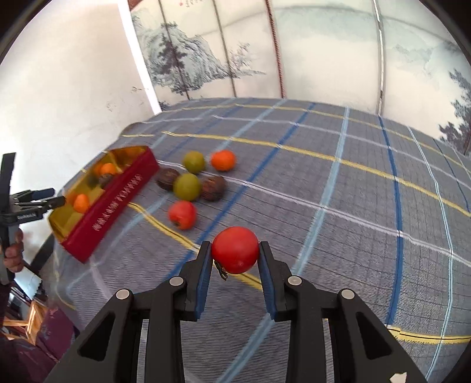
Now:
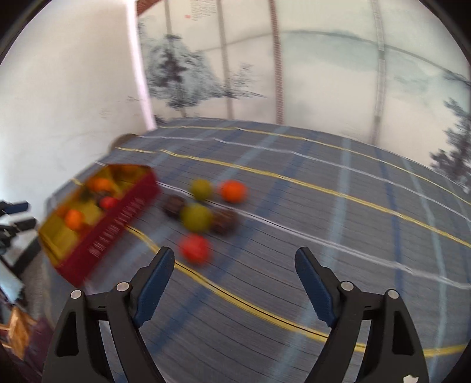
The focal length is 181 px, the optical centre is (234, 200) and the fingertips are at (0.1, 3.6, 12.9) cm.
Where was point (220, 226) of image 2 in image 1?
[208, 193]
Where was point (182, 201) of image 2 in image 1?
[174, 173]
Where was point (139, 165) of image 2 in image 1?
[138, 146]
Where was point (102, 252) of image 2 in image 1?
[103, 226]
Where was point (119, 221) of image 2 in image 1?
[119, 197]
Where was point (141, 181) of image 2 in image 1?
[140, 160]
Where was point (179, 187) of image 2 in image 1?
[175, 162]
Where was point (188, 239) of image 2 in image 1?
[178, 206]
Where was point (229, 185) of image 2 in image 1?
[218, 154]
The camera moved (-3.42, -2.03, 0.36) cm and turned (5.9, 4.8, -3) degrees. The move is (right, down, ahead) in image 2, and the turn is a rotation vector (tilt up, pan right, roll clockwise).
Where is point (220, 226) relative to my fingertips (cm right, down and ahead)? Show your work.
In image 1: (208, 193)
Lens distortion: small
With the camera's turn undone = (208, 193) rotated by (-5.9, -4.8, 3) degrees = (192, 210)
Shift in x = 192 - 220 = -28 px
Pixels from centre = 192 - 234 = -42 px
Depth = (focal length × move right - pixels from centre × move ahead) / shift = (181 × (-3.42) - (-42) × 0.36) / (-28) = (-619.02 - (-15.12)) / (-28) = -603.9 / (-28) = 21.6 cm
Right of the camera = (x - centre x) × depth / focal length = (220 - 234) × 21.6 / 181 = -1.7 cm
Down from the camera = (y - centre y) × depth / focal length = (226 - 200) × 21.6 / 181 = 3.1 cm
From the fingertips = (right, down, depth) - fingertips = (-1.7, 3.1, 21.6) - (0.1, 3.6, 12.9) = (-1.8, -0.5, 8.7) cm
Between the fingers? no
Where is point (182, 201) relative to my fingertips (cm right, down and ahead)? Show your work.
In image 1: (174, 173)
Lens distortion: small
With the camera's turn undone = (174, 173) rotated by (-5.9, -4.8, 3) degrees = (158, 188)
Shift in x = 158 - 182 = -24 px
Pixels from centre = 158 - 234 = -76 px
Depth = (focal length × move right - pixels from centre × move ahead) / shift = (181 × (-3.42) - (-76) × 0.36) / (-24) = (-619.02 - (-27.36)) / (-24) = -591.66 / (-24) = 24.7 cm
Right of the camera ≈ -7.3 cm
Down from the camera ≈ 0.1 cm
From the fingertips = (right, down, depth) - fingertips = (-7.3, 0.1, 24.7) - (0.1, 3.6, 12.9) = (-7.4, -3.5, 11.8) cm
Between the fingers? no
